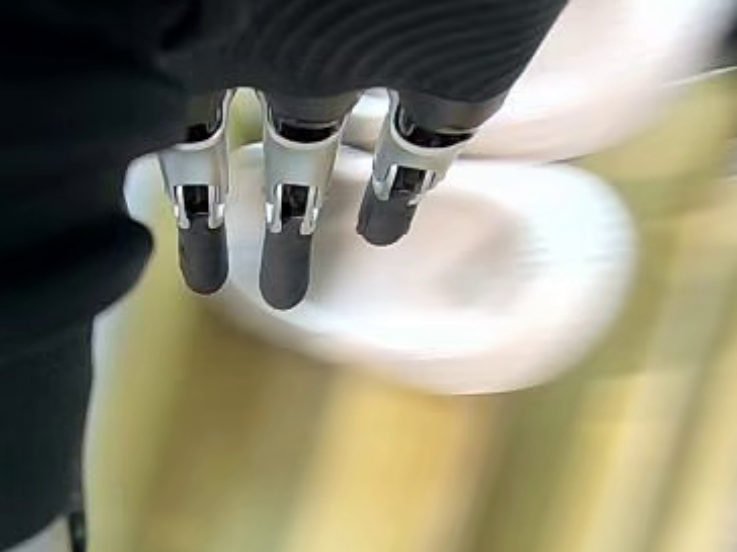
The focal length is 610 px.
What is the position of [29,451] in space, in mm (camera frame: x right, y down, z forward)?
(-32, 17, 52)

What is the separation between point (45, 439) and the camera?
53 mm

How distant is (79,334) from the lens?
0.05 meters

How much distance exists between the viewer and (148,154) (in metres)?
0.06

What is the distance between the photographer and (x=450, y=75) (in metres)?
0.09

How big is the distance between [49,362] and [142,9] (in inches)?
1.26

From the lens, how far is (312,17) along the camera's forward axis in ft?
0.23

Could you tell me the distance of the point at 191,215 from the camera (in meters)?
0.14

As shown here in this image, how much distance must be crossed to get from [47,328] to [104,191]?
1.4cm

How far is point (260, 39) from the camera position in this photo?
70mm

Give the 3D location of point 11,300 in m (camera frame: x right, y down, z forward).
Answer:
(-0.029, 0.002, 0.046)

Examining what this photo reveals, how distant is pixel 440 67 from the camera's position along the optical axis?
0.291 feet

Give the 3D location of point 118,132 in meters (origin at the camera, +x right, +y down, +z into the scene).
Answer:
(-0.022, -0.013, 0.052)

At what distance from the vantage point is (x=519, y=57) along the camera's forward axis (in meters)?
0.09
